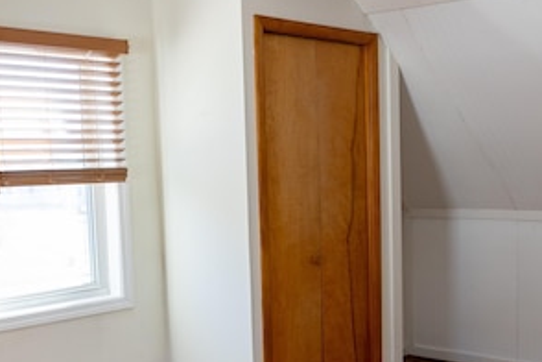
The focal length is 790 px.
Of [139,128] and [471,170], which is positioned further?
[471,170]

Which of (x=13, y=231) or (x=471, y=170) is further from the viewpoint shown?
(x=471, y=170)

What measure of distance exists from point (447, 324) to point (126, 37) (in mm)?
2701

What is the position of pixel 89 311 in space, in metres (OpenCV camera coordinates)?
(-0.81, 0.58, 3.53)

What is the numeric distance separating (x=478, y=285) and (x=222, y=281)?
6.52 feet

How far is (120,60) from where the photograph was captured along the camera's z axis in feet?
12.0

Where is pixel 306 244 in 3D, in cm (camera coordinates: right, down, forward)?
(17, 30, 364)

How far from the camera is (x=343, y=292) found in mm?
3811

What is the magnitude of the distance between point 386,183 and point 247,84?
39.2 inches

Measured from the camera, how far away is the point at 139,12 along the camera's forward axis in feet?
12.2

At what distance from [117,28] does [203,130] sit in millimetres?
609

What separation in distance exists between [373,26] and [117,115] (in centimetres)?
130

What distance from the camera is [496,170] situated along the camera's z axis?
4400mm

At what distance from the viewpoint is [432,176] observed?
4.75 meters

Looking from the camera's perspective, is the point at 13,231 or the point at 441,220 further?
the point at 441,220

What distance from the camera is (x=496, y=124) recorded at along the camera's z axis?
4081 mm

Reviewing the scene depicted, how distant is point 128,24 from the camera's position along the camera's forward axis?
3689 mm

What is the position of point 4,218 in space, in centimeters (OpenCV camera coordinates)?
(-112, 16, 339)

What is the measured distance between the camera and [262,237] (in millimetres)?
3423

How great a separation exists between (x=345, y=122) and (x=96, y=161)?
3.86 feet

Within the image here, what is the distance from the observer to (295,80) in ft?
11.8
